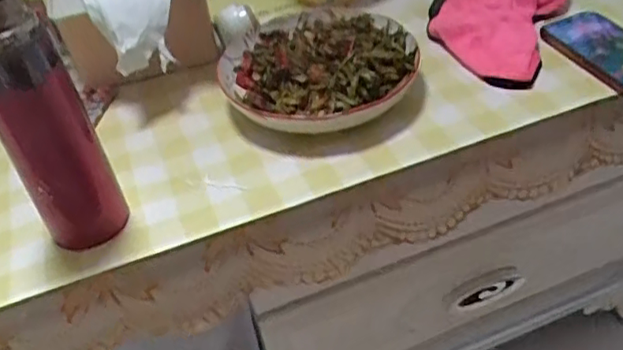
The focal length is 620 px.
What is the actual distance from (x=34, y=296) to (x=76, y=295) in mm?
32

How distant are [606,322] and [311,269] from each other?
0.613 m

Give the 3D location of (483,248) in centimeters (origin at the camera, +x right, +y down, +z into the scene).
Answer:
(21.2, 9.1, 76.7)

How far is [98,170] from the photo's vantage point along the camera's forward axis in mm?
519

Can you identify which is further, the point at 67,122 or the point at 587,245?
the point at 587,245

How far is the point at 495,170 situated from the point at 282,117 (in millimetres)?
224

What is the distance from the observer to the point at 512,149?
2.047 ft

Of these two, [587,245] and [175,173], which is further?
[587,245]

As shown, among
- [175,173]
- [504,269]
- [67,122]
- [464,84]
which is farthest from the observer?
[504,269]

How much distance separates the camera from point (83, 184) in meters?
0.511

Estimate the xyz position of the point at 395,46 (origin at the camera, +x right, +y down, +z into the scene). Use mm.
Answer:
(90, -137, 662)

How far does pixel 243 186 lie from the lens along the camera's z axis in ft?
1.906

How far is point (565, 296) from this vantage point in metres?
0.909

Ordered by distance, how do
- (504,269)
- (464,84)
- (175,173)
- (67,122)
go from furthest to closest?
(504,269) → (464,84) → (175,173) → (67,122)

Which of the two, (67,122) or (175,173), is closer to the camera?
(67,122)

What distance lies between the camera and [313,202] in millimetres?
572

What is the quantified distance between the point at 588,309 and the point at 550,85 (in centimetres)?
43.4

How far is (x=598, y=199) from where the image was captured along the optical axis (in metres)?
0.810

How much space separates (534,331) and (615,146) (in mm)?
355

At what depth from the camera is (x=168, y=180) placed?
58.7 centimetres

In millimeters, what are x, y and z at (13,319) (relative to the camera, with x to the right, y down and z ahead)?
(-245, 119, 516)

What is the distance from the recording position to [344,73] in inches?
24.92

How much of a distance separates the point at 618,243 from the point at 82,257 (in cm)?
73.5
